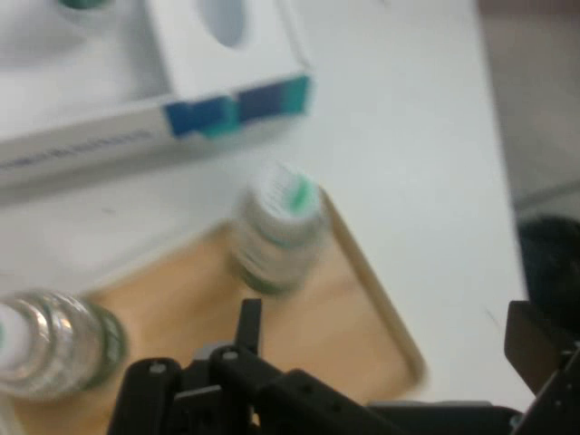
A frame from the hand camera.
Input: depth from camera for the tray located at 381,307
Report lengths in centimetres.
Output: 45.3
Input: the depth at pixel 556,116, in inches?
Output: 49.4
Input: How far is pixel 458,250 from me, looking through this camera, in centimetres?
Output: 47.1
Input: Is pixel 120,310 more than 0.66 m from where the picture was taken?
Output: No.
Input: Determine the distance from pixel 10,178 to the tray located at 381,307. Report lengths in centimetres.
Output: 31.7
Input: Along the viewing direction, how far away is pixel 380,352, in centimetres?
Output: 44.4
